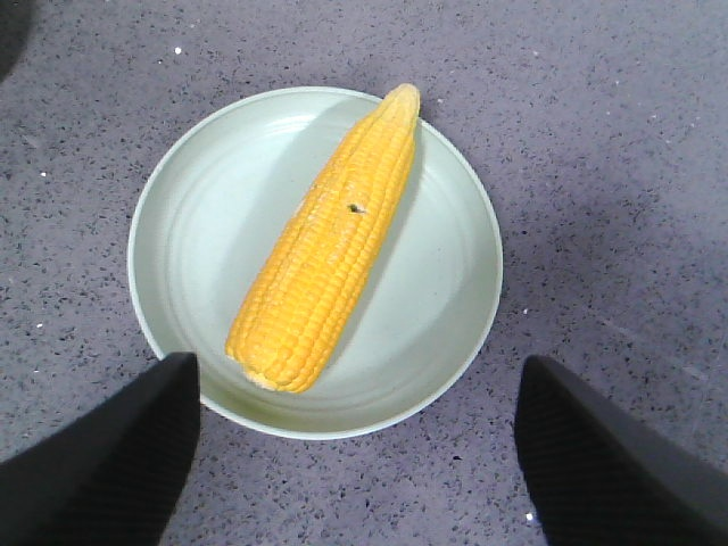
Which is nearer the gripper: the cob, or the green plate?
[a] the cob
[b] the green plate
a
